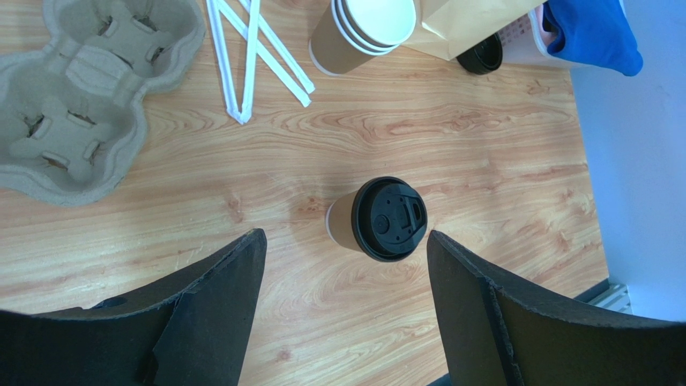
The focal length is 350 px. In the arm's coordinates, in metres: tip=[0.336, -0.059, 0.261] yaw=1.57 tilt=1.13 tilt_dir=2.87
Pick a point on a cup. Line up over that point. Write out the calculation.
Cup: pixel (377, 220)
Where the gripper would land: (229, 250)
Offset right in the image ~ 0.120 m
Offset up in the image ~ 0.031 m
Image right, in the arm's axes = (cos(yaw), sin(yaw)) = (cos(1.57), sin(1.57)) = (0.001, 1.000)
Image up, in the arm's axes = (-sin(yaw), cos(yaw)) = (-1.000, 0.001)
Move = offset right * image right + offset up * image up = 0.120 * (0.001, 1.000) + 0.031 * (-1.000, 0.001) = (-0.031, 0.120) m
Target = tip + move = (0.336, -0.059) + (-0.031, 0.120) = (0.305, 0.061) m
Distance to move = sqrt((-0.031)**2 + 0.120**2) = 0.124 m
Lined up before the move (within 0.02 m)? 0.124 >= 0.02, so no
